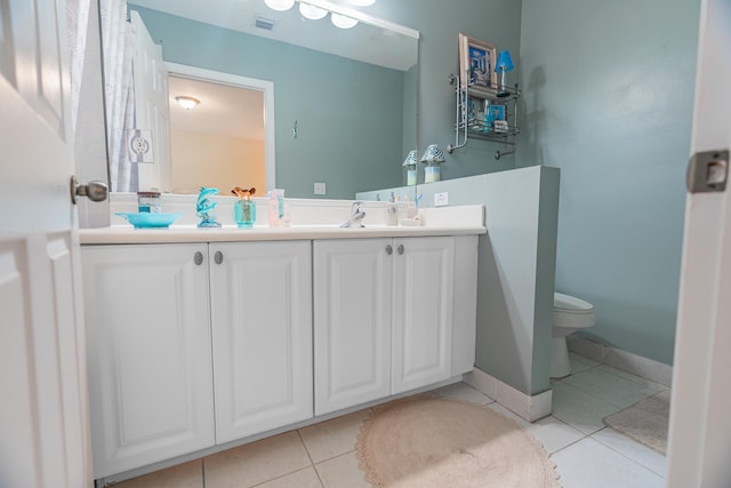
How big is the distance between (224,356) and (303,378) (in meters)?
0.30

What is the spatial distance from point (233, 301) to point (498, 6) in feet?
8.73

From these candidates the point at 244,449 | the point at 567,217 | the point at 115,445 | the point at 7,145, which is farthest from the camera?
the point at 567,217

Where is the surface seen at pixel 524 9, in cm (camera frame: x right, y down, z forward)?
(118, -173, 244)

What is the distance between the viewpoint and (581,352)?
2139 mm

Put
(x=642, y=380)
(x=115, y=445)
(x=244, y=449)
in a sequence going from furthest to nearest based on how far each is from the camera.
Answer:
1. (x=642, y=380)
2. (x=244, y=449)
3. (x=115, y=445)

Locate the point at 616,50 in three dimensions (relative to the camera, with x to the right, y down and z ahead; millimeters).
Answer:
(1477, -1137, 1946)

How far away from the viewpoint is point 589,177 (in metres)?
2.07

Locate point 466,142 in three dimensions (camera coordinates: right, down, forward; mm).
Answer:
(709, -713, 2316)

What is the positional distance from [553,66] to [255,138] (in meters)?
2.06

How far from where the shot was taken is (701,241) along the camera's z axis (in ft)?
1.31

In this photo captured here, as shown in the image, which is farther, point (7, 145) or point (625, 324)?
point (625, 324)

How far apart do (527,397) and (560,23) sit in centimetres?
236

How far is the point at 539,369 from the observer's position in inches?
57.8

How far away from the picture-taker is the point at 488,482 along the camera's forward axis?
110cm

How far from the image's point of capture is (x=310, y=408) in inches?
49.3

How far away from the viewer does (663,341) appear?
1779 mm

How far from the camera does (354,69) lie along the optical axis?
192 centimetres

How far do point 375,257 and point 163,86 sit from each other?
3.98ft

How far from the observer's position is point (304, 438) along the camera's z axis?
4.38ft

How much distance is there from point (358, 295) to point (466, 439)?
2.37ft

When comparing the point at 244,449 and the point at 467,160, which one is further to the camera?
the point at 467,160

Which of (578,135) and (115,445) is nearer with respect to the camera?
(115,445)
